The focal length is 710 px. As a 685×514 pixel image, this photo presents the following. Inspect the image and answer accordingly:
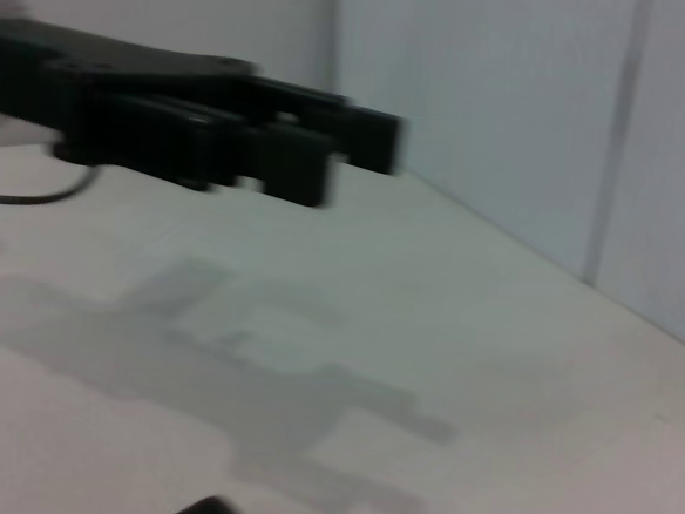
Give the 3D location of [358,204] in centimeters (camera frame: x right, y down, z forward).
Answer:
(1.3, -4.4, 60.4)

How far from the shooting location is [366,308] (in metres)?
0.458

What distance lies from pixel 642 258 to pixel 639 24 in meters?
0.139

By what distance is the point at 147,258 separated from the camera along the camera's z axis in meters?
0.501

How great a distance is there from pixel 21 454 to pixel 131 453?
48 mm

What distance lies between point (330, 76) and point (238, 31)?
109 millimetres

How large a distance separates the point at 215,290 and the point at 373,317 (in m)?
0.106

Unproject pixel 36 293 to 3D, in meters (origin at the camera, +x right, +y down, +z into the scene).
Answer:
(-0.191, 0.023, 0.450)

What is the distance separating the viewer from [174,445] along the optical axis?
13.32 inches

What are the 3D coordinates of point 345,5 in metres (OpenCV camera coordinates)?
(0.003, -0.251, 0.715)

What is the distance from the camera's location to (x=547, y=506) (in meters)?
0.320

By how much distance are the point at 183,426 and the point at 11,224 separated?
274 millimetres

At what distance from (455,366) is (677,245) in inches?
5.89

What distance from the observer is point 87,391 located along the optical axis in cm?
36.8

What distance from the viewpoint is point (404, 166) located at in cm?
66.2

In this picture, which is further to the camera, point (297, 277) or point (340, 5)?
point (340, 5)

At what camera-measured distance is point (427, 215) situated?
0.590 metres

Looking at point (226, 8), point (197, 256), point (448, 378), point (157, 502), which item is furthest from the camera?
point (226, 8)

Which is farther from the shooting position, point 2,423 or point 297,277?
point 297,277

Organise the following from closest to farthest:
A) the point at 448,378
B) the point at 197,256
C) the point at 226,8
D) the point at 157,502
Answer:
the point at 157,502, the point at 448,378, the point at 197,256, the point at 226,8

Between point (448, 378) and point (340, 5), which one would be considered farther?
point (340, 5)

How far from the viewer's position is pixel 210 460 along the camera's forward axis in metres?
0.331

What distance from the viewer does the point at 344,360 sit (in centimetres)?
40.8
